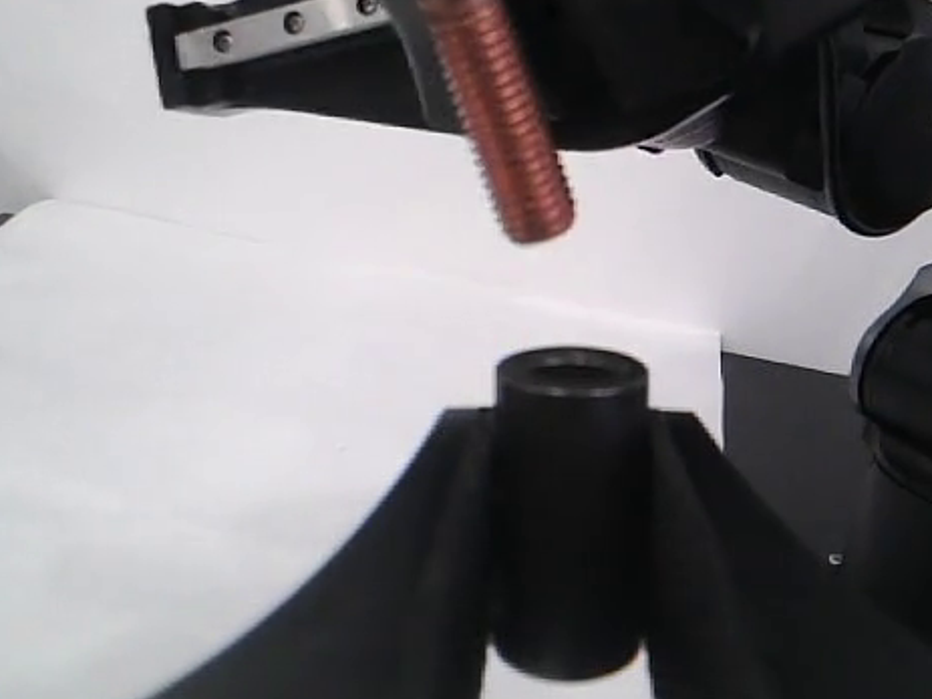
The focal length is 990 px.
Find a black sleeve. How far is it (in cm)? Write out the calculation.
Pixel: (568, 512)
Edge pixels: (564, 679), (575, 347)
Apparent size = √((575 − 564)² + (679 − 347)²) = 332 px
True size ≈ 3.5 cm
Distance from the camera = focal length × true size / apparent size = 990 × 3.5 / 332 = 10.4 cm
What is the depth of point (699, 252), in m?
0.747
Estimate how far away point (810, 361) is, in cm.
76.3
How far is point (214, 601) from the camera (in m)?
0.444
